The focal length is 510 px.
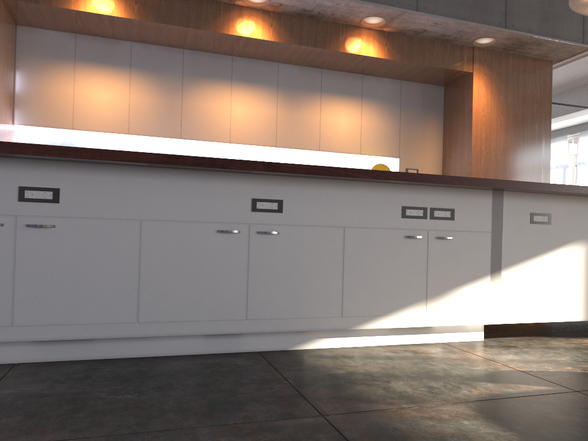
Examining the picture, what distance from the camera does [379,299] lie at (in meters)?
2.80

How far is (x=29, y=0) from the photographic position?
162 inches

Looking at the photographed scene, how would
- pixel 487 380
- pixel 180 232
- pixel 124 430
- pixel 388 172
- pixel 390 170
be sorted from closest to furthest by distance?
pixel 124 430 → pixel 487 380 → pixel 180 232 → pixel 388 172 → pixel 390 170

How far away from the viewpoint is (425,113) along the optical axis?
5.94 meters

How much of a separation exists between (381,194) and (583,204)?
1448mm

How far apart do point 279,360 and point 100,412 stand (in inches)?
37.1

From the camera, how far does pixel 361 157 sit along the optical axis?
19.5 feet

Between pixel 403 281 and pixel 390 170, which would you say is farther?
pixel 390 170

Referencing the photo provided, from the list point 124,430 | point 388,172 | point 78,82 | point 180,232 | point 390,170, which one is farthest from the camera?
point 390,170

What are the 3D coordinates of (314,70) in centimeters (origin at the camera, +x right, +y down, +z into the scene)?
(-2, -174, 549)

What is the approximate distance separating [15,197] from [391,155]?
4244 millimetres

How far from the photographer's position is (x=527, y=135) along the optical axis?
574cm

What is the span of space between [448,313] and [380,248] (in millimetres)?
575

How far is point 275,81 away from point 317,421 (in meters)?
4.32

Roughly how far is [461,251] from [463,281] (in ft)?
0.58

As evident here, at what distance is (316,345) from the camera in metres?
2.74

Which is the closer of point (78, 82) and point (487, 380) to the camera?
point (487, 380)

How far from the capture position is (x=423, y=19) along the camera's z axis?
4.86 meters

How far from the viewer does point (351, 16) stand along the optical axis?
484 cm

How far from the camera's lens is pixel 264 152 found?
18.2 feet

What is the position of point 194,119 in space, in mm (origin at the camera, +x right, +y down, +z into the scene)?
(-1206, -1117, 5076)

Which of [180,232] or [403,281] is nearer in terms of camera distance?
[180,232]

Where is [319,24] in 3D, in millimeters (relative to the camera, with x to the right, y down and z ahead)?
(36, -2006, 4936)
